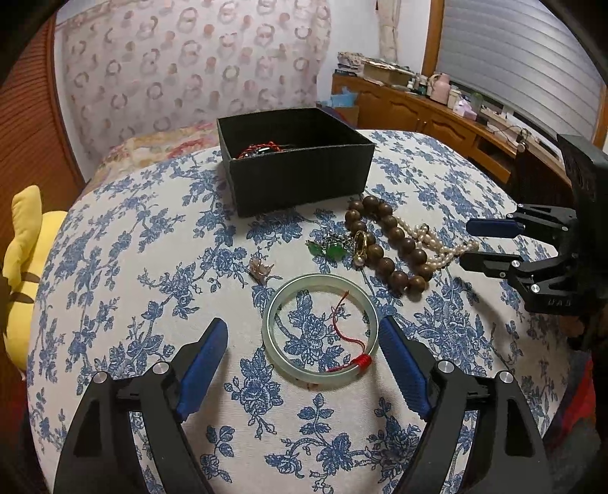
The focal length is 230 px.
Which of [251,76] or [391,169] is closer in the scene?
[391,169]

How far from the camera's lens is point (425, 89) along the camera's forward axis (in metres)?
1.280

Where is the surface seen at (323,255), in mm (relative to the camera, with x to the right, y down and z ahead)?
(15, -2, 174)

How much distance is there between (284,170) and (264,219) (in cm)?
4.6

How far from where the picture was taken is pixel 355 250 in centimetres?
17.2

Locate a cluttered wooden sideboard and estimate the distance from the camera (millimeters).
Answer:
[418,110], 1167 millimeters

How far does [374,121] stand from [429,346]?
1882 mm

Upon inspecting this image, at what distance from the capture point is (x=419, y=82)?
1291 mm

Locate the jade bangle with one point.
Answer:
[321,330]

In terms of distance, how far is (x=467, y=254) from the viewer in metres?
0.150

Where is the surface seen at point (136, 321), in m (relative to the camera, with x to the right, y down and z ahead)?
(-0.116, 0.044, 0.128)

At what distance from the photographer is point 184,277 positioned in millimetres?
154

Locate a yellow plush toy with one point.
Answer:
(22,266)

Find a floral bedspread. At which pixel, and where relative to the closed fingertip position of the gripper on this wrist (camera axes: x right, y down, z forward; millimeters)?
(144, 150), offset (-812, -585, 765)

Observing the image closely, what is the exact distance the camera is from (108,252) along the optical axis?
164 mm

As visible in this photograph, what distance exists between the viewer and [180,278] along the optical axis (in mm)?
153

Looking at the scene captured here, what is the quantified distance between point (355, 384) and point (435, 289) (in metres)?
0.096

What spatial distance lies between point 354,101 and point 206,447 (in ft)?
7.018

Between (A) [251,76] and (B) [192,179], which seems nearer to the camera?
(B) [192,179]

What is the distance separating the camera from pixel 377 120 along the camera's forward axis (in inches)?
59.83
